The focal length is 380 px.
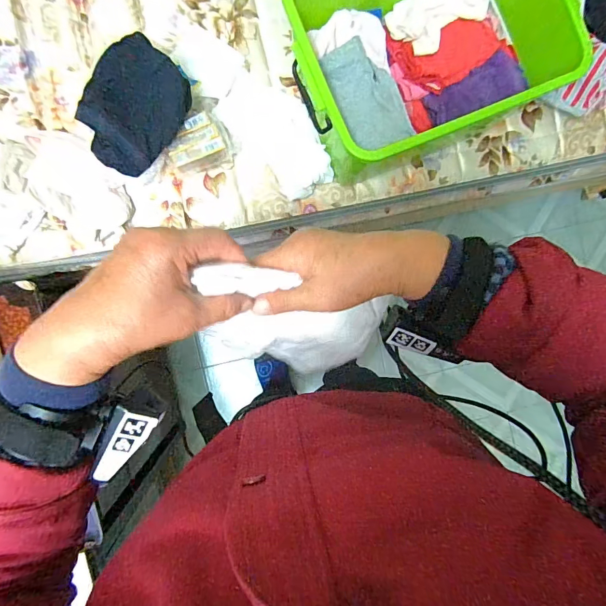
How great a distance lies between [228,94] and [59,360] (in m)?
0.540

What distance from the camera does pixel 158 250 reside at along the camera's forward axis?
243 mm

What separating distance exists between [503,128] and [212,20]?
0.523 m

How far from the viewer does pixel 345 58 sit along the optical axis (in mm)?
555

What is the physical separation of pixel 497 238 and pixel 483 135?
2.269ft

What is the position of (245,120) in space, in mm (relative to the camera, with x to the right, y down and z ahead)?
(-95, -300, 621)

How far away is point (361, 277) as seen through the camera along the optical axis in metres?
0.274

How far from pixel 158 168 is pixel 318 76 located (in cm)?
28.6

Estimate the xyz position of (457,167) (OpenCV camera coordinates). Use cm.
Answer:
(27.1, -23.8, 66.1)

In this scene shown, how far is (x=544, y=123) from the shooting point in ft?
2.155

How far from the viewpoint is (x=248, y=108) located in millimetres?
621

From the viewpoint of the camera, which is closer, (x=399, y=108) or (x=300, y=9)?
(x=300, y=9)

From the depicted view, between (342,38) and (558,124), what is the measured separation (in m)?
0.406

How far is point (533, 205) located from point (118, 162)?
117.4cm

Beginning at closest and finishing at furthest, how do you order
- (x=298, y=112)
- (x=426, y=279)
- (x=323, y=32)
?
1. (x=426, y=279)
2. (x=323, y=32)
3. (x=298, y=112)

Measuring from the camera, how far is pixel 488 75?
0.561 metres

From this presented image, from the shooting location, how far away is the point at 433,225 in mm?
1210

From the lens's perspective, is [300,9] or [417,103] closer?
[300,9]

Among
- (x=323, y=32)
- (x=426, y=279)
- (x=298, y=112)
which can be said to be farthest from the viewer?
(x=298, y=112)

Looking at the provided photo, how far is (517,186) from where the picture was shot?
0.817 metres

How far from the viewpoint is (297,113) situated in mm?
627

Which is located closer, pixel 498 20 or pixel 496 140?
pixel 498 20

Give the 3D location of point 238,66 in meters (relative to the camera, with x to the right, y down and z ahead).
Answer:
(-0.107, -0.389, 0.620)
